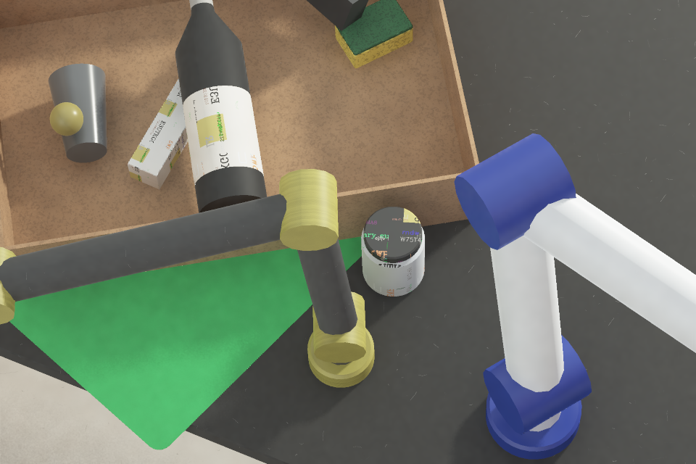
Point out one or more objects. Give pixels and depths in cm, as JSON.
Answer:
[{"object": "sponge", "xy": [375, 32], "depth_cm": 295.2}, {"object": "bottle", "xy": [218, 112], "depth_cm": 281.2}]

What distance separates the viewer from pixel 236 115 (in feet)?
9.239

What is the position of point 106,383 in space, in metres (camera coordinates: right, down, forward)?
(-0.301, 0.189, 2.785)

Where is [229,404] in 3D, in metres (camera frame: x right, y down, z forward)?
(-0.147, 0.214, 2.768)

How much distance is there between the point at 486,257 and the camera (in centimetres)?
285.0

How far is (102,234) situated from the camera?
2743 mm

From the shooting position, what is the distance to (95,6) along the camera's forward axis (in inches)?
118.40

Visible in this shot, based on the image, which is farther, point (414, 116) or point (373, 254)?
point (414, 116)

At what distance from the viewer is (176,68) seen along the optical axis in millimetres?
2982

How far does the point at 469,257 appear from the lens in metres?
2.851

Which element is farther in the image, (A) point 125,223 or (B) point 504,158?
(A) point 125,223

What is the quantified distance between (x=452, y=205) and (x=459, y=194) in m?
0.462

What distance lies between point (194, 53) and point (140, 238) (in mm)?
493

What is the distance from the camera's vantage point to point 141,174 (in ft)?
9.464

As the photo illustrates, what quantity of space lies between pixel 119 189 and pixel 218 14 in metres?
0.293

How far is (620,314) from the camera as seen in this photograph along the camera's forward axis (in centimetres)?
281.0

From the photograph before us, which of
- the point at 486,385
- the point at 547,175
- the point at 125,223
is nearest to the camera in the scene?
the point at 547,175

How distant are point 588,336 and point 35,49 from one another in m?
0.838
